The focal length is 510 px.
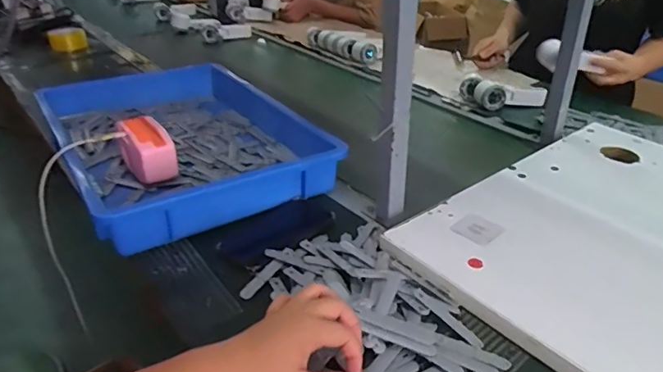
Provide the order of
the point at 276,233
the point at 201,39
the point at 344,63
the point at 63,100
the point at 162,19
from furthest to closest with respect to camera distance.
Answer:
the point at 162,19, the point at 201,39, the point at 344,63, the point at 63,100, the point at 276,233

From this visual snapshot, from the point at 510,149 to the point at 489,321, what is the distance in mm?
602

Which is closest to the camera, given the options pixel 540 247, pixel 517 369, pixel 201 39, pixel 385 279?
pixel 517 369

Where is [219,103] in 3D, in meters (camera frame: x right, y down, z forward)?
(-0.261, -0.193, 1.195)

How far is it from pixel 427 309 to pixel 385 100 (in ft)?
0.878

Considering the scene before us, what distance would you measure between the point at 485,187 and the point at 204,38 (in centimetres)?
140.8

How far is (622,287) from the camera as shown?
667 millimetres

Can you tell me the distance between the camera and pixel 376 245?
0.694 m

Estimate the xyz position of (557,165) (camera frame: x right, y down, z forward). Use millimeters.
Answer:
(383, -34, 843)

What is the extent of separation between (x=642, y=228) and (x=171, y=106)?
3.218 feet

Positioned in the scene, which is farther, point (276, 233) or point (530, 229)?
point (276, 233)

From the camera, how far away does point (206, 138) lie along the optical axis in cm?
101.5

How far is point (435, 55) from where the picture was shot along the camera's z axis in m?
1.543

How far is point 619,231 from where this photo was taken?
2.388ft

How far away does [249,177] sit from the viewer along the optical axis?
2.364 ft

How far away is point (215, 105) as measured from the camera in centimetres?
119.5

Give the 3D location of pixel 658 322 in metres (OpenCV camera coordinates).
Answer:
(0.421, 0.176, 0.637)

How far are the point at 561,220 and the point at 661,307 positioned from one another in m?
0.166

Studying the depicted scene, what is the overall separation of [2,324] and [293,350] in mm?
1921

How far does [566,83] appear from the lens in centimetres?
92.0

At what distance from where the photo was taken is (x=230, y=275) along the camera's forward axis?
0.654m

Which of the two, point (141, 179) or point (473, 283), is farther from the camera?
point (141, 179)

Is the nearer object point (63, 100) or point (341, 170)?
point (341, 170)
